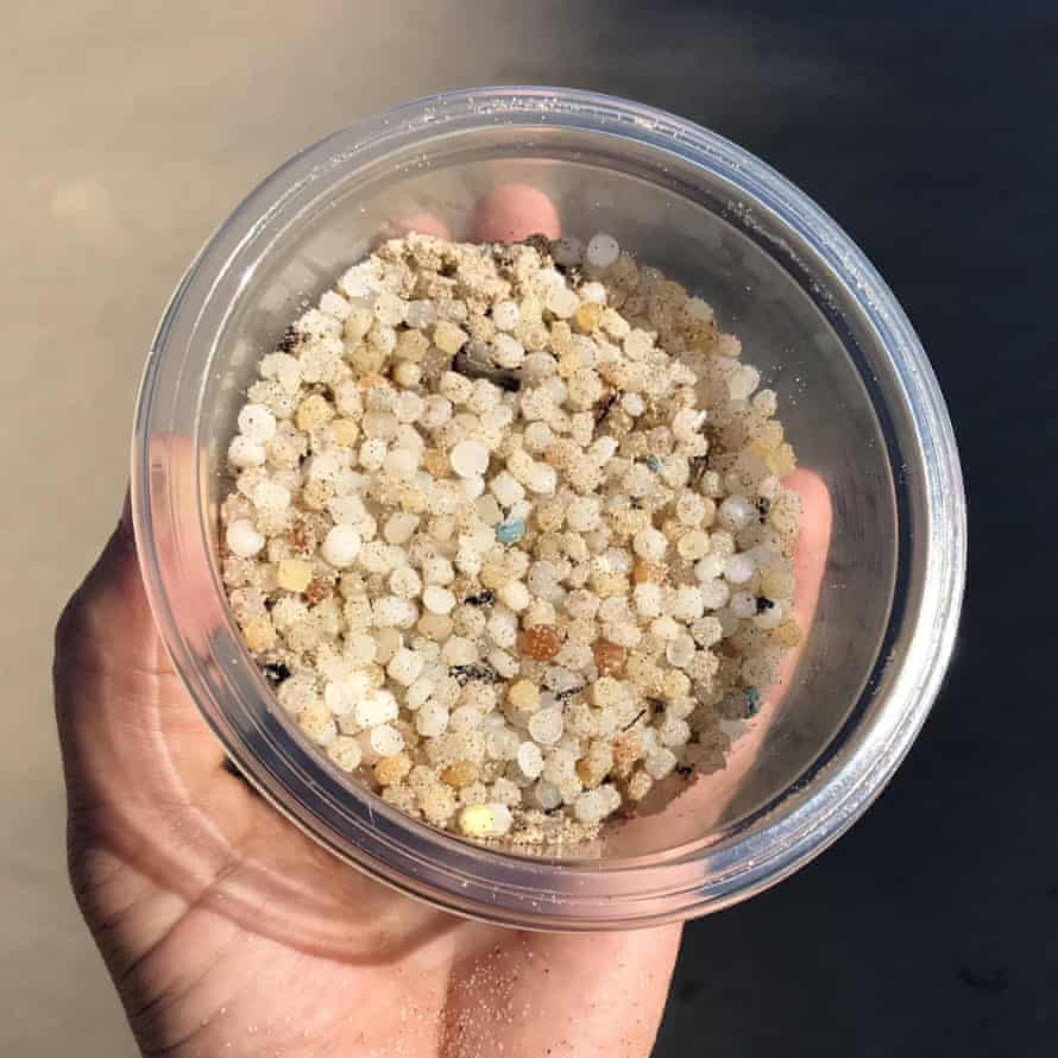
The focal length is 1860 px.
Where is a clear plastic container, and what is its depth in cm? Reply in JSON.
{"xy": [780, 332], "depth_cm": 26.7}
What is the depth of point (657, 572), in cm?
25.3
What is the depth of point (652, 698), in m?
0.25
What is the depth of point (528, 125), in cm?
25.4
